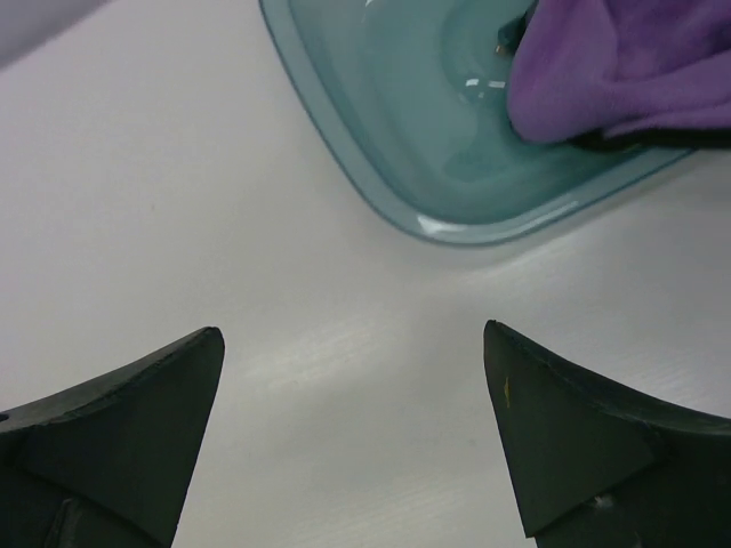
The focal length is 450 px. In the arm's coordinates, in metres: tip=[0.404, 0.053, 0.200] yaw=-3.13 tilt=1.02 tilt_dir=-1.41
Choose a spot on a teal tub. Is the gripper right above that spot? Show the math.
Teal tub: pixel (434, 148)
Spot straight below the gripper: (418, 335)
Offset right in the image ~ 0.016 m
Offset up in the image ~ 0.131 m
Image right, in the arm's axes = (cos(yaw), sin(yaw)) = (cos(-3.13), sin(-3.13)) = (-1.000, -0.012)
Image up, in the arm's axes = (-sin(yaw), cos(yaw)) = (0.012, -1.000)
Move = offset right * image right + offset up * image up = 0.016 * (-1.000, -0.012) + 0.131 * (0.012, -1.000) = (-0.014, -0.131) m
Goal = tip + move = (0.404, 0.053) + (-0.014, -0.131) = (0.390, -0.078) m
Distance to move = sqrt((-0.014)**2 + (-0.131)**2) = 0.132 m
Lined up (within 0.02 m)? 0.132 >= 0.02, so no
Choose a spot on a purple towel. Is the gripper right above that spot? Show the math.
Purple towel: pixel (618, 69)
Spot straight below the gripper: (418, 335)
Offset right in the image ~ 0.121 m
Offset up in the image ~ 0.142 m
Image right, in the arm's axes = (cos(yaw), sin(yaw)) = (cos(-3.13), sin(-3.13)) = (-1.000, -0.012)
Image up, in the arm's axes = (-sin(yaw), cos(yaw)) = (0.012, -1.000)
Move = offset right * image right + offset up * image up = 0.121 * (-1.000, -0.012) + 0.142 * (0.012, -1.000) = (-0.119, -0.143) m
Goal = tip + move = (0.404, 0.053) + (-0.119, -0.143) = (0.285, -0.090) m
Distance to move = sqrt((-0.119)**2 + (-0.143)**2) = 0.186 m
Lined up (within 0.02 m)? 0.186 >= 0.02, so no
